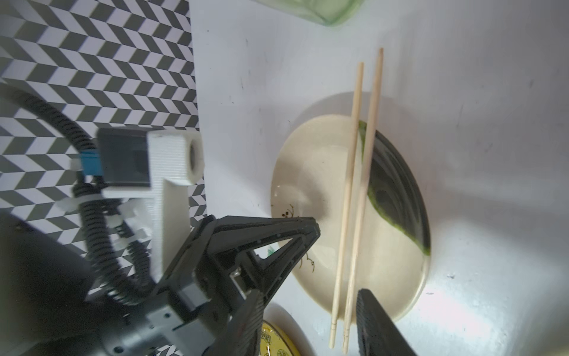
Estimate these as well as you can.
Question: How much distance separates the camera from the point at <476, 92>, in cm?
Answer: 9.6 centimetres.

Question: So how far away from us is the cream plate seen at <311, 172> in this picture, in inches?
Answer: 7.1 inches.

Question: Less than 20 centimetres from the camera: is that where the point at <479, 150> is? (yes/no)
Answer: Yes.

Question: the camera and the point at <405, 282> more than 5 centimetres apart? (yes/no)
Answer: Yes.

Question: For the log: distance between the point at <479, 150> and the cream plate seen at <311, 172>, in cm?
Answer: 11.3 centimetres.

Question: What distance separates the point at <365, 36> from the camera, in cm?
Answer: 13.1 centimetres.

